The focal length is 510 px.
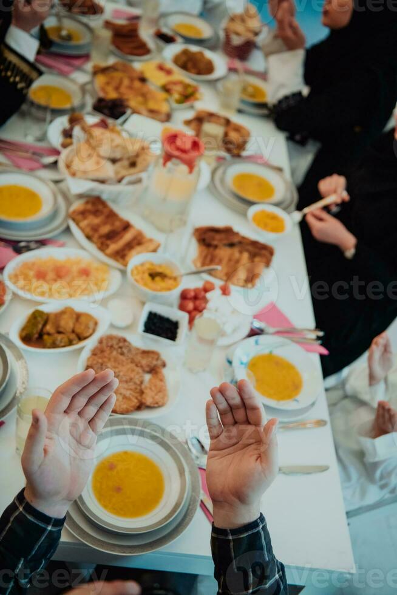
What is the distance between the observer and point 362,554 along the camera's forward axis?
5.96ft

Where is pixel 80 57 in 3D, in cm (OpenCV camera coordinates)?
(-63, -128, 271)

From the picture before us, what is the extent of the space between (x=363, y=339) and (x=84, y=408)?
1618 mm

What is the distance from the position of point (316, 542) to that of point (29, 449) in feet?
2.48

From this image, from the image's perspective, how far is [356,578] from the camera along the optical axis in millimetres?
1729

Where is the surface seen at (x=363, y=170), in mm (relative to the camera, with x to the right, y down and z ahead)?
(798, -613, 2471)

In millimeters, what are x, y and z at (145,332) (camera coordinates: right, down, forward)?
(-162, 107, 1561)

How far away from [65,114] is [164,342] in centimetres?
129

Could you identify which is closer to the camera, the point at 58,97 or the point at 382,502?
the point at 382,502

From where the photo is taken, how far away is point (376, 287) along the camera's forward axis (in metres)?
2.24

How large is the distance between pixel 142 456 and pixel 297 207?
195 cm

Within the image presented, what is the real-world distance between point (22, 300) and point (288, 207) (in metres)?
1.29

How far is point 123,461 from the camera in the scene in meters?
1.26

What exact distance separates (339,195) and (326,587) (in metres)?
1.65

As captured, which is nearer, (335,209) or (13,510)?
(13,510)

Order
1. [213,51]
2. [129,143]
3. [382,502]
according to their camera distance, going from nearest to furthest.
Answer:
[382,502], [129,143], [213,51]

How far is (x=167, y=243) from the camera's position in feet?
6.28

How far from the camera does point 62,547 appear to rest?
115 centimetres

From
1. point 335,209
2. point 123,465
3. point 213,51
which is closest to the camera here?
point 123,465

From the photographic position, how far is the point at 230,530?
1107 mm

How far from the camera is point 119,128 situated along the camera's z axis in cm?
226

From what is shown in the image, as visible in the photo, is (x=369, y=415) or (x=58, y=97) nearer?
(x=369, y=415)

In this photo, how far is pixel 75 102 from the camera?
234 centimetres
